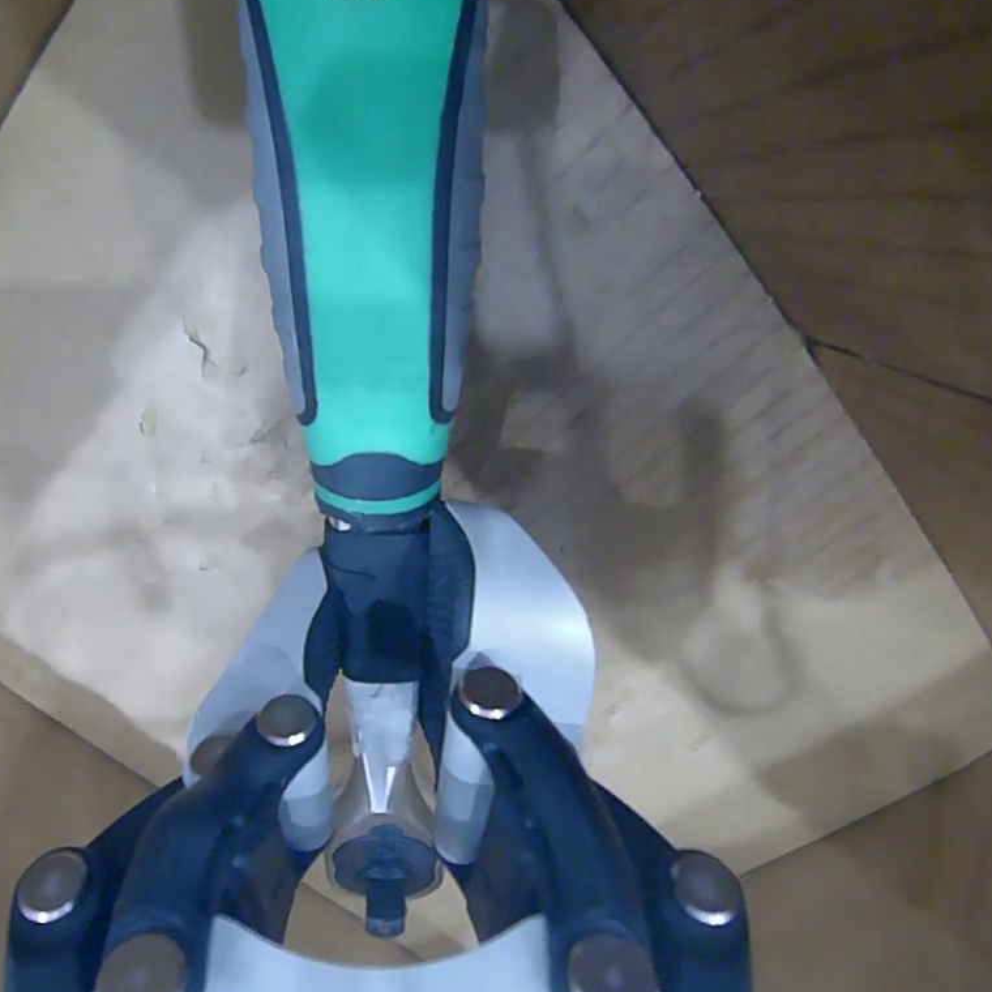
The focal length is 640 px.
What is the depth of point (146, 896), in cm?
6.4
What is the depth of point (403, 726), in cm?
11.8
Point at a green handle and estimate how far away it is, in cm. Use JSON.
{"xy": [366, 94], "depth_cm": 6.5}
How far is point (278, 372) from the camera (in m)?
0.141
